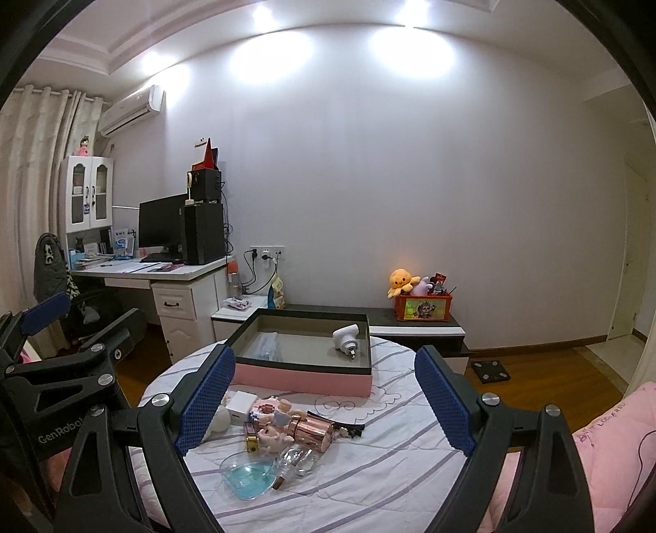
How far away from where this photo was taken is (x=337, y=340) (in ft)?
1.69

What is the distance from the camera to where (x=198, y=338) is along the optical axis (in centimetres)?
124.4

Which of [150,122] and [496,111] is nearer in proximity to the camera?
[496,111]

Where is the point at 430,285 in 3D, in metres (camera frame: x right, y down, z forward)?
(0.605, 0.024, 1.331)

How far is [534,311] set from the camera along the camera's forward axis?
1442 millimetres

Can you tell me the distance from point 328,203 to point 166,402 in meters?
1.51

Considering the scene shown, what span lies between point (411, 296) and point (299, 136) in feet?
3.89

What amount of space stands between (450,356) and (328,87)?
5.913 ft

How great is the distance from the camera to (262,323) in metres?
0.62

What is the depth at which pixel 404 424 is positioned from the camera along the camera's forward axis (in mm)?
313

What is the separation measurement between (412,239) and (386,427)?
1.33 metres

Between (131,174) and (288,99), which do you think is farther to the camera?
(131,174)

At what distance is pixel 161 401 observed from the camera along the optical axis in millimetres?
66

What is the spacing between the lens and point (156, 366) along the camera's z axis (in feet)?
4.79

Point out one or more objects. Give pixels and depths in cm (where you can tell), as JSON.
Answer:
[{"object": "clear bulb", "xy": [297, 456]}, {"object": "rose-gold tube", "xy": [313, 430], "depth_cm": 27.5}, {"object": "white plug adapter", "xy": [347, 335], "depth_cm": 51.0}, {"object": "blue heart dish", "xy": [248, 475], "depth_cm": 22.6}, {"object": "striped white cloth", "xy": [390, 463], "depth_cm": 24.6}, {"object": "white cube charger", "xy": [242, 402], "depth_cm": 34.0}]

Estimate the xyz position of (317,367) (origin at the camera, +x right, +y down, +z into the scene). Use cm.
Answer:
(-0.8, 13.7, 38.3)

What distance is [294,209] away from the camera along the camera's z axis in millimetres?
1524

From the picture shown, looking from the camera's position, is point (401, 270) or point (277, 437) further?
point (401, 270)
